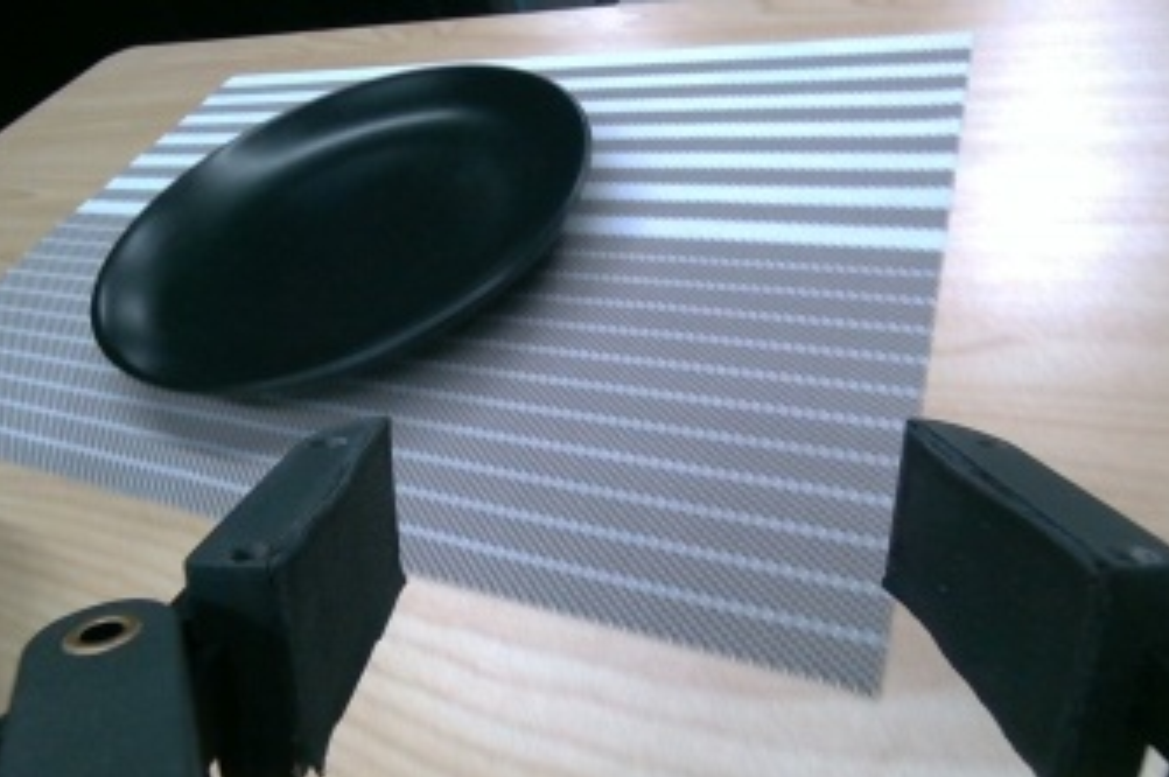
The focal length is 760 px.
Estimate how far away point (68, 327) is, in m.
0.347
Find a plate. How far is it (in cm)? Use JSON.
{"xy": [344, 232], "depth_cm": 33.2}
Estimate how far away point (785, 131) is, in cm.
31.5
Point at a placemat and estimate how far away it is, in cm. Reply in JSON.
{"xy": [649, 425], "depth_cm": 23.1}
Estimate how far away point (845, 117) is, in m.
0.311
